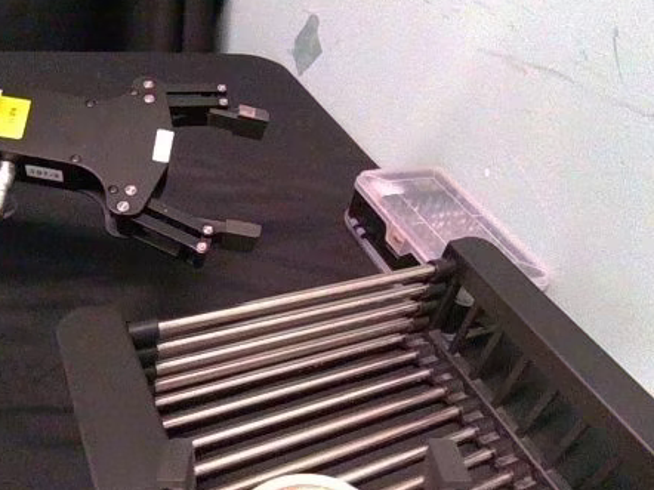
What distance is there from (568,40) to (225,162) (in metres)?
0.314

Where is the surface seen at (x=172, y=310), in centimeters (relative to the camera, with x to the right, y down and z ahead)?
(-10.8, 4.6, 40.0)

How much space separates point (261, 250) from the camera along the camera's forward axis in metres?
0.474

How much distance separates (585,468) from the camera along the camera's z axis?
0.318m

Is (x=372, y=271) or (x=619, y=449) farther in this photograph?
(x=372, y=271)

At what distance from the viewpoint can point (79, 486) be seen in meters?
0.287

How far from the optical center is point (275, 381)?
366mm

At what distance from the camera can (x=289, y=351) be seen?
0.359 metres

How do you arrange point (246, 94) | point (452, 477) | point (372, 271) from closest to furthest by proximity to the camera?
point (452, 477) < point (372, 271) < point (246, 94)

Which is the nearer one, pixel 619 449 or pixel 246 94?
pixel 619 449

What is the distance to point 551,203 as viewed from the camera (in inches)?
17.23

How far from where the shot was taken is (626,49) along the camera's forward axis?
0.374 metres

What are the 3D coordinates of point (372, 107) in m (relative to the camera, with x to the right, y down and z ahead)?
(0.047, -0.145, 0.631)

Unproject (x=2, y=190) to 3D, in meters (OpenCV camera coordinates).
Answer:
(-0.156, -0.027, 0.271)

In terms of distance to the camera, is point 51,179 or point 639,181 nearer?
point 51,179

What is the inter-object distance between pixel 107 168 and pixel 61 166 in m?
0.023

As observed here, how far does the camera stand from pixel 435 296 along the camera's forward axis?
0.391 meters

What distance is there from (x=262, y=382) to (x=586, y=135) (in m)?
0.271

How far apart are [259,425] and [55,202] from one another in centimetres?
27.2

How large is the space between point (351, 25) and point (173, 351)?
0.464 metres

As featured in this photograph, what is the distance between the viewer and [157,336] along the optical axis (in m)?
0.286

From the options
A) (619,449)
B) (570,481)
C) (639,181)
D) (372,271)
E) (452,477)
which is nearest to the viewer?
(452,477)

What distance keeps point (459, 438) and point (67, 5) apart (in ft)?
2.832
